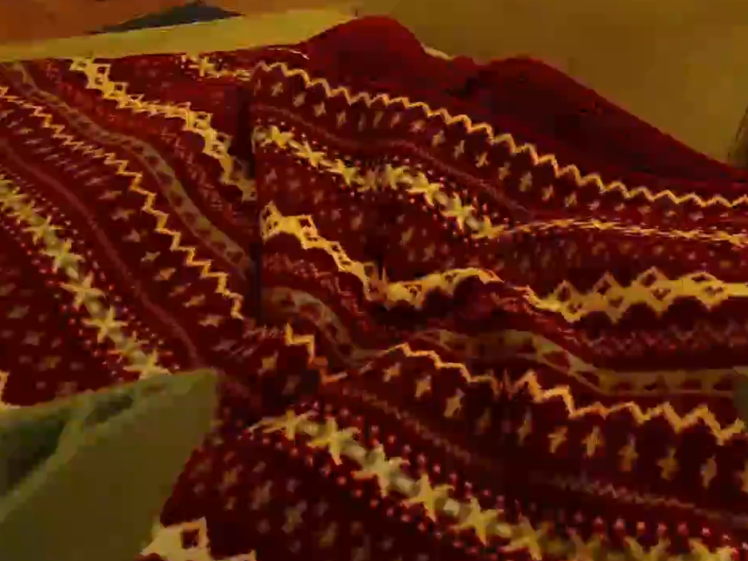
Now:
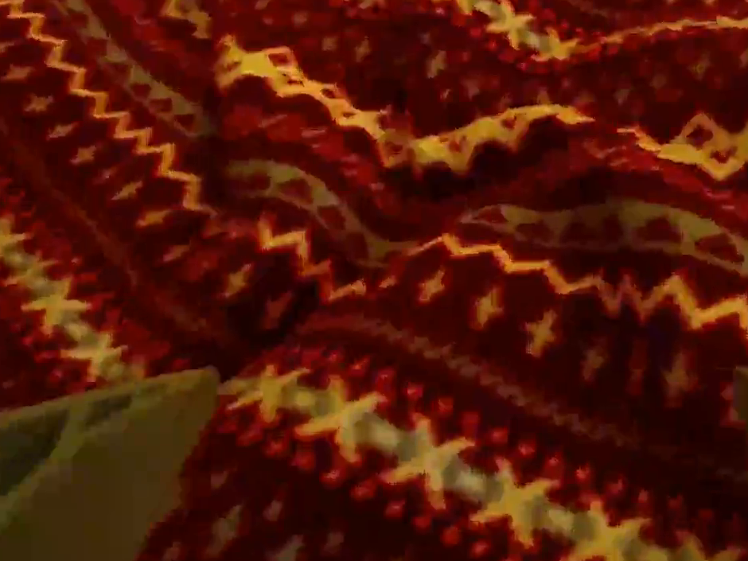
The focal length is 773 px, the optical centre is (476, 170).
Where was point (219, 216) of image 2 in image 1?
[254, 323]
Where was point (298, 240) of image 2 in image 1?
[309, 341]
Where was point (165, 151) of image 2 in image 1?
[220, 277]
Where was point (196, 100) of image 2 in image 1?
[241, 244]
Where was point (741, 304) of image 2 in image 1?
[564, 390]
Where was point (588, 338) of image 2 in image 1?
[481, 408]
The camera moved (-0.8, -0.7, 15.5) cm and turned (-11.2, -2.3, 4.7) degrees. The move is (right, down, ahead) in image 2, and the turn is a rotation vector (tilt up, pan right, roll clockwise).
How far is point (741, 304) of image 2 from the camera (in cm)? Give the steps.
Match in image 1: (564, 390)
Lens distortion: small
Without the rotation = (564, 390) rotated by (11.2, 2.3, -4.7) degrees = (603, 225)
Disparity in x = 603 − 741 = -138 px
Pixels from centre = 603 − 476 = 127 px
Depth = (focal length × move right − pixels from centre × move ahead) ÷ disparity = (773 × (-0.8) − 127 × 15.5) ÷ (-138) = (-618.4 − 1968.5) ÷ (-138) = -2586.9 ÷ (-138) = 18.7 cm
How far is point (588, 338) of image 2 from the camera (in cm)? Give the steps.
Match in image 1: (481, 408)
Lens distortion: small
Without the rotation = (481, 408) rotated by (11.2, 2.3, -4.7) degrees = (524, 248)
Disparity in y = 248 − 338 = -90 px
Pixels from centre = 248 − 170 = 78 px
Depth = (focal length × move down − pixels from centre × move ahead) ÷ disparity = (773 × (-0.7) − 78 × 15.5) ÷ (-90) = (-541.1 − 1209) ÷ (-90) = -1750.1 ÷ (-90) = 19.4 cm
